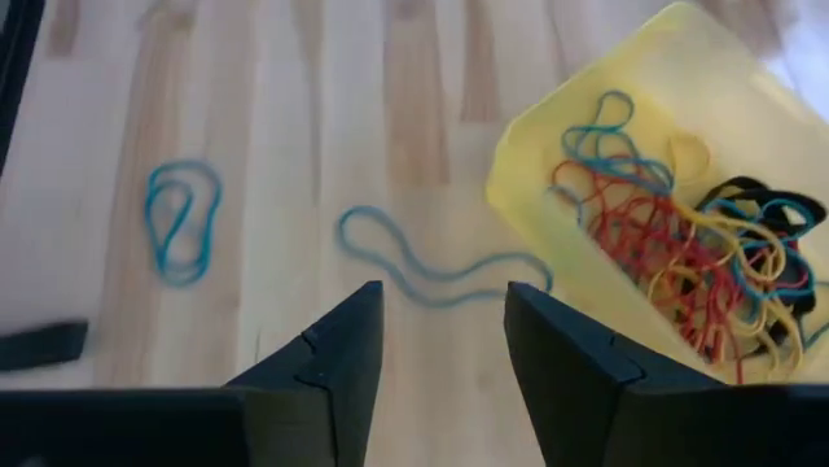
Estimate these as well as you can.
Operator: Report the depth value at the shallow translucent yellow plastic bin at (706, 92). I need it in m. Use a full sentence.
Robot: The distance between the lens and the shallow translucent yellow plastic bin at (706, 92) is 0.304 metres.
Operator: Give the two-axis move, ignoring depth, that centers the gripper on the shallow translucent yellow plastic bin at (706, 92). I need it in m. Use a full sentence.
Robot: Lining the jaws up with the shallow translucent yellow plastic bin at (706, 92) requires a translation of 0.203 metres right and 0.043 metres up.
